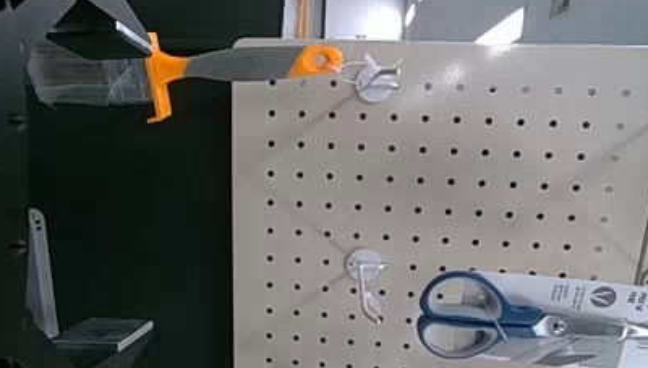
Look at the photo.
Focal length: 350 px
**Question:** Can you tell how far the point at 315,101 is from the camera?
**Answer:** 332 millimeters

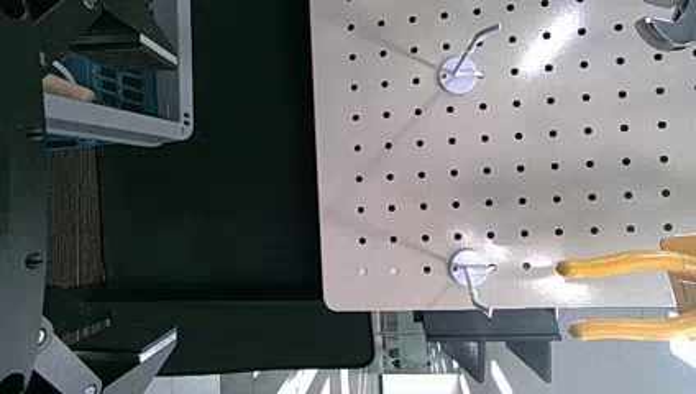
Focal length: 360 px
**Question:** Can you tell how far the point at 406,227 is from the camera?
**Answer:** 326 millimeters

